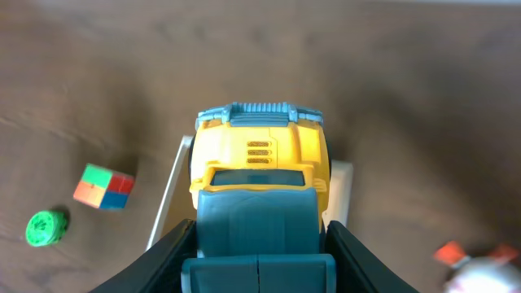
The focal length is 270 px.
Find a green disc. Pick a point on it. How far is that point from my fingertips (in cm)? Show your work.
Where the fingertips would meet: pixel (257, 242), depth ≈ 9.5 cm
Green disc: pixel (47, 222), depth ≈ 39.8 cm
Forward = object depth − fingertip depth = 39.8 − 9.5 = 30.3 cm
Right of the fingertips ≈ -32.0 cm
Down from the fingertips ≈ 8.3 cm
Total distance = √(forward² + right² + down²) = √(30.3² + (-32.0)² + 8.3²) = 44.8 cm
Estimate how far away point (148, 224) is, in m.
0.387
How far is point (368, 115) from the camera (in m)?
0.363
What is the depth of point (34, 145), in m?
0.475
